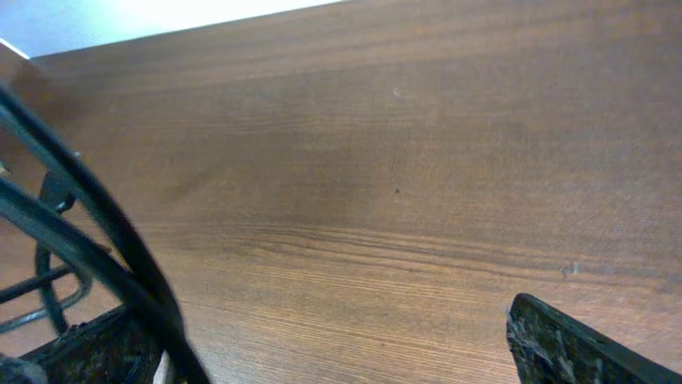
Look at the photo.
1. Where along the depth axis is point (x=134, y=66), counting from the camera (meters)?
It's roughly 0.667m from the lens.
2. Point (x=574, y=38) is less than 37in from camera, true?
Yes.
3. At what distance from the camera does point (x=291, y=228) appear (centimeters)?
Maybe 40.6cm.
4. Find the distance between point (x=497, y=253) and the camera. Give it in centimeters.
Its depth is about 32.5cm.
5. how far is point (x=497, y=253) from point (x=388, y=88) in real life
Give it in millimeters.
Estimated: 244mm.
